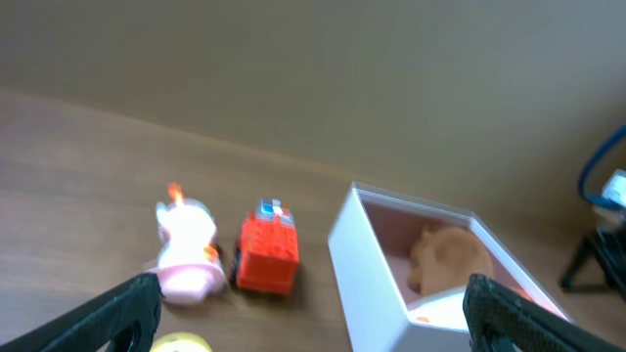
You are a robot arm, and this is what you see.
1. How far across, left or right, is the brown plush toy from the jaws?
right by 6.5 inches
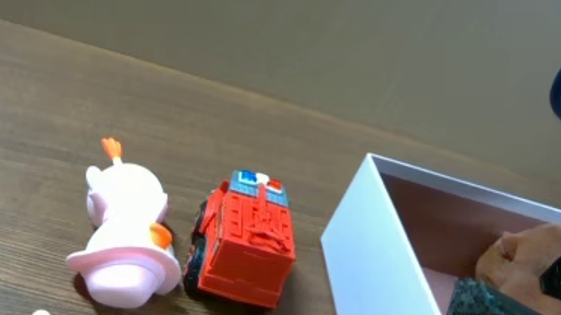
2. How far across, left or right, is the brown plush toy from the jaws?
right by 9.1 inches
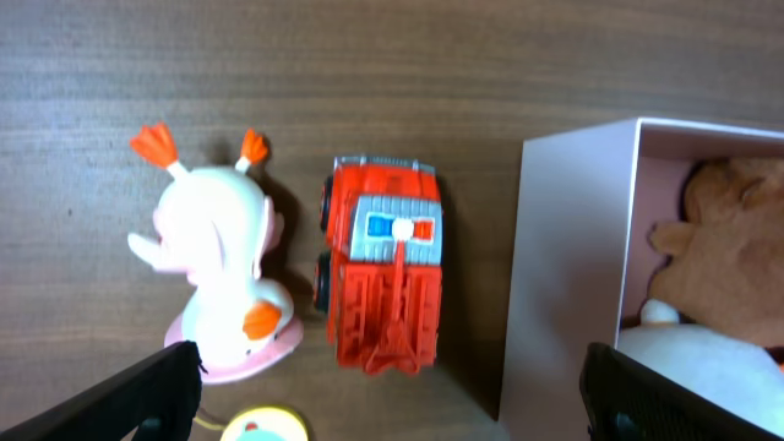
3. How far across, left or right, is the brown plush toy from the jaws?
right by 7.7 inches
